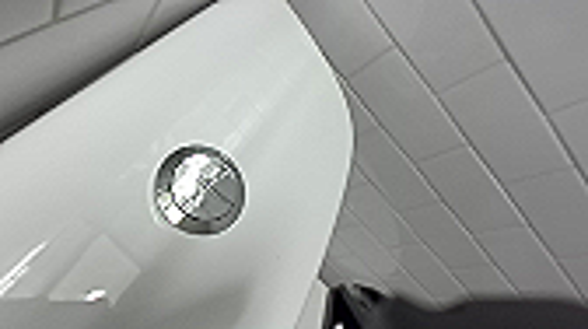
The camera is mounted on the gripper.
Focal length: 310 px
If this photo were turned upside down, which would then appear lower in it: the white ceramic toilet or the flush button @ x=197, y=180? the white ceramic toilet
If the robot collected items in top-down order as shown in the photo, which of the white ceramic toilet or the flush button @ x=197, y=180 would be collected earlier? the white ceramic toilet
